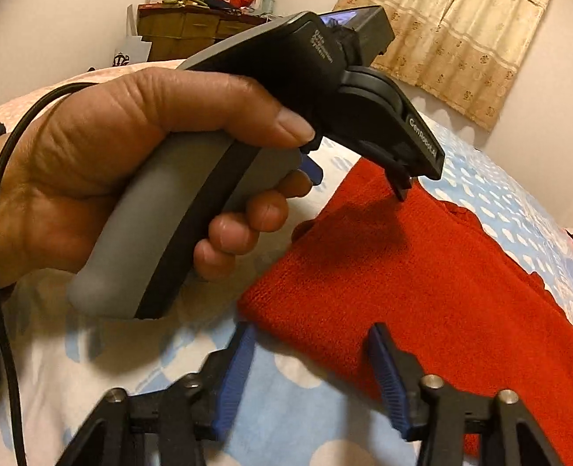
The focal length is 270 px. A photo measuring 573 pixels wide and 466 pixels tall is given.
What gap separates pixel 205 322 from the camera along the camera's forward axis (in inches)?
4.74

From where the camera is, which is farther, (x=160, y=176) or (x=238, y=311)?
(x=238, y=311)

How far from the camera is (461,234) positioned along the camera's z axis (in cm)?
21.5

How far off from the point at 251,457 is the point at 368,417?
58mm

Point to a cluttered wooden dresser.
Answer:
(184, 30)

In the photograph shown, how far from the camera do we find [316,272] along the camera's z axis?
140mm

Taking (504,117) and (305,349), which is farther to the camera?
(504,117)

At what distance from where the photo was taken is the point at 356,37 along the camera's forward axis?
0.108 meters

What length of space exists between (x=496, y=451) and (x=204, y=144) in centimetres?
13.3

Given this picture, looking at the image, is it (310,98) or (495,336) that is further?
(495,336)

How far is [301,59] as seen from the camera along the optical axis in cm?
7.6

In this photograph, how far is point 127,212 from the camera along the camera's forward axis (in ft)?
0.256

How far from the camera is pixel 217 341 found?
115 mm

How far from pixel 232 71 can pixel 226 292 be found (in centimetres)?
10.3

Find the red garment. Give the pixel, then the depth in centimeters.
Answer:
[439,272], 16.7 centimeters

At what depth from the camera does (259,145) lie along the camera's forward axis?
0.298ft

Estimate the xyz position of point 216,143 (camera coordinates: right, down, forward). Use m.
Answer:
(-0.026, -0.033, 0.093)

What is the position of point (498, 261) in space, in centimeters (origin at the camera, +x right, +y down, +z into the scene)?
(20.7, 2.3, 20.5)
